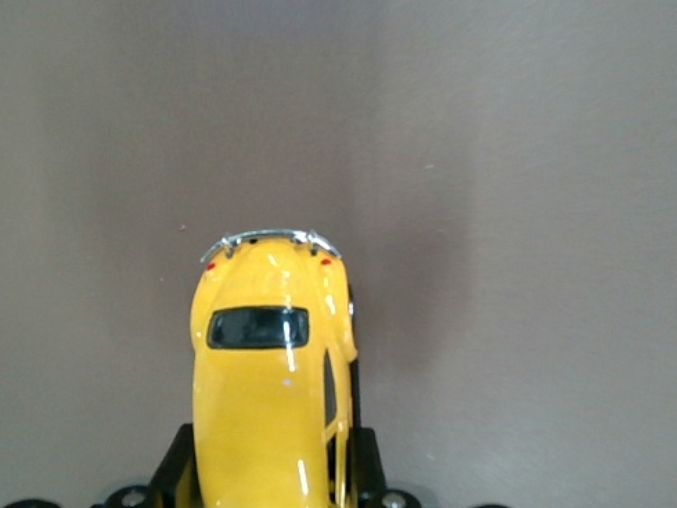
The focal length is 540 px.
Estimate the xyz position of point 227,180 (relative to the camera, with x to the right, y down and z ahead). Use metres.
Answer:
(-0.037, -0.024, 0.178)

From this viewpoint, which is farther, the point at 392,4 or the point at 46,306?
the point at 46,306

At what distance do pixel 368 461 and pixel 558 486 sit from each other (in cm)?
8.2

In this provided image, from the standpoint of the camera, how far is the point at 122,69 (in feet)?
0.583

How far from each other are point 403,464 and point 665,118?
136 mm

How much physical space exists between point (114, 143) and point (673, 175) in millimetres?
179

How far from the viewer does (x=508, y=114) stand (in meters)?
0.167

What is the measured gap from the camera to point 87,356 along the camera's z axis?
19.1 centimetres

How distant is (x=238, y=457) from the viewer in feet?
0.445

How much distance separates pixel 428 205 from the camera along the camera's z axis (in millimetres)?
172

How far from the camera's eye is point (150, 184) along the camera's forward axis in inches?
7.13

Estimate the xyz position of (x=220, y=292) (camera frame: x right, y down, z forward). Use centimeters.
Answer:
(-3.2, 1.0, 14.2)

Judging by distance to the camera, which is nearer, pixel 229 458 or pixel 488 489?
pixel 229 458

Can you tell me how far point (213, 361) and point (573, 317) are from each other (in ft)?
0.368

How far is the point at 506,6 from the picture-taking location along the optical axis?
16.4cm

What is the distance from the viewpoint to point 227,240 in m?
0.166

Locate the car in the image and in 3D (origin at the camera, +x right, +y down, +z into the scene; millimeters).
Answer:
(272, 397), at (-17, 36, 134)

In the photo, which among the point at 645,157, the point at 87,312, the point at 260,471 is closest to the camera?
the point at 260,471
